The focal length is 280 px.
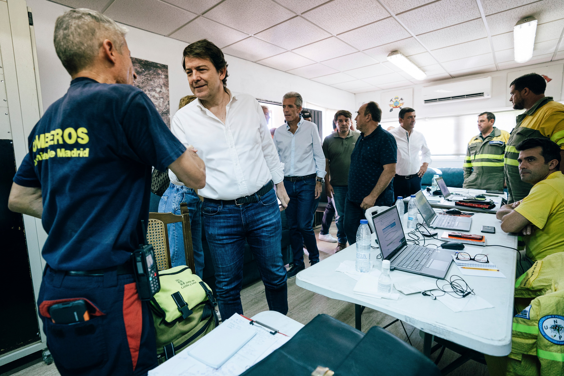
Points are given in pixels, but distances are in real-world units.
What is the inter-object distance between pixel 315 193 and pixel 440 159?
4.88 meters

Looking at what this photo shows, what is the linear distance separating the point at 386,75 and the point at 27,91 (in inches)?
214

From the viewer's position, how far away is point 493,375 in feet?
3.65

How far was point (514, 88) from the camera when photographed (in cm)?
253

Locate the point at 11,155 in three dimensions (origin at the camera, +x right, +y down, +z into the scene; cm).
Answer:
(-159, -19, 165)

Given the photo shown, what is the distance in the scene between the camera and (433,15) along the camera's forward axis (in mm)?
3098

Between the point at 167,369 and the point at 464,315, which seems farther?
the point at 464,315

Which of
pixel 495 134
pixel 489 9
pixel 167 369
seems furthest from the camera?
pixel 495 134

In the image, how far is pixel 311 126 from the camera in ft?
9.22

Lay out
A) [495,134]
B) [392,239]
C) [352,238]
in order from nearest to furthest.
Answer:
[392,239] < [352,238] < [495,134]

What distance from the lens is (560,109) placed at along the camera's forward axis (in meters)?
2.14

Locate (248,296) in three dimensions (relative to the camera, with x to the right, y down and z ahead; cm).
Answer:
(-28, 94, 241)

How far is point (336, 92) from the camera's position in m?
6.44

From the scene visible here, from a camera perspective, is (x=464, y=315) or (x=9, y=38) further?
(x=9, y=38)

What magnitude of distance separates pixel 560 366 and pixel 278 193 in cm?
132

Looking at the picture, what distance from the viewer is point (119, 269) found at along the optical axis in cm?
74

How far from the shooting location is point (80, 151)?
0.69 meters

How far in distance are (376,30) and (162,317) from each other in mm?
3723

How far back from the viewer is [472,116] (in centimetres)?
594

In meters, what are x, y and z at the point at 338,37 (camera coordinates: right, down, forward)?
(0.71, -1.92, 3.57)

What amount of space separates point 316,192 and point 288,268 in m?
0.86

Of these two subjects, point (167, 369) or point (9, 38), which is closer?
point (167, 369)

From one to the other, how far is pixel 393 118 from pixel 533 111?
4523mm
